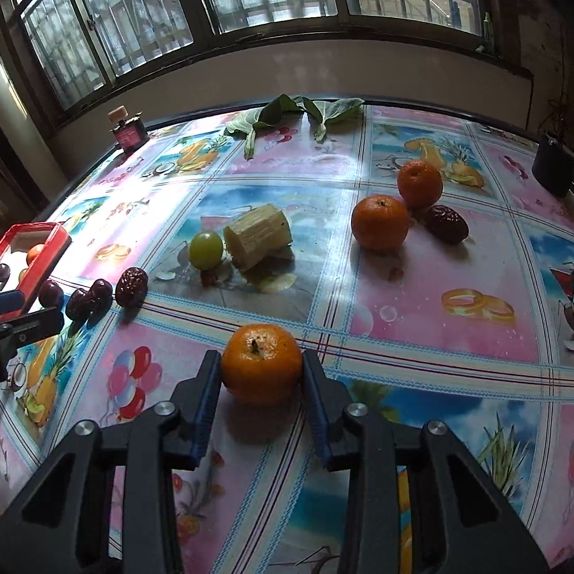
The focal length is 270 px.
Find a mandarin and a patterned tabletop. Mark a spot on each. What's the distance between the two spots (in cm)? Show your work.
Mandarin: pixel (261, 363), depth ≈ 10.1 cm
Patterned tabletop: pixel (461, 353), depth ≈ 10.9 cm
Difference in the image plane ≈ 10.3 cm
Depth difference = 10.9 - 10.1 = 0.8 cm
Straight-line distance = √(difference in the image plane² + depth difference²) = √(10.3² + 0.8²) = 10.3 cm
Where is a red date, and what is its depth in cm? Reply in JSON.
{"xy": [447, 224], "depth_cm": 14.2}
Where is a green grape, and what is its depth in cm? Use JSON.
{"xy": [206, 251], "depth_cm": 16.9}
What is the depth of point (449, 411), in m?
0.10
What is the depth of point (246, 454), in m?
0.11
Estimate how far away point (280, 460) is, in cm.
10.5
